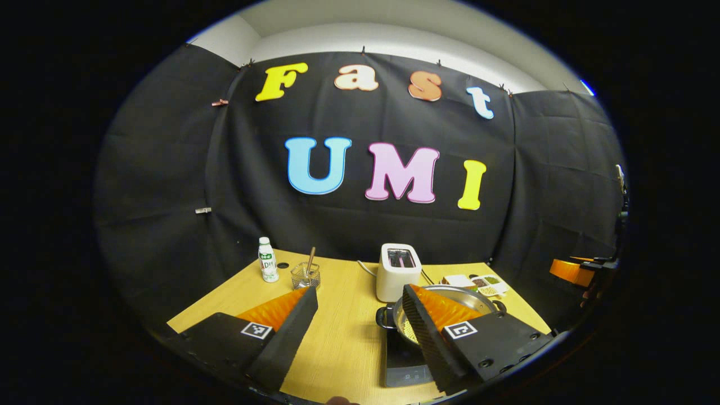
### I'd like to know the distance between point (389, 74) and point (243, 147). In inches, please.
37.4 inches

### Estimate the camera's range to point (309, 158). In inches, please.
33.6 inches

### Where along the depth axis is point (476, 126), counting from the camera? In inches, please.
31.3 inches

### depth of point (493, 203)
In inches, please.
33.6 inches

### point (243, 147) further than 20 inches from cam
Yes

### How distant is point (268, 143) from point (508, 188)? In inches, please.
55.6 inches

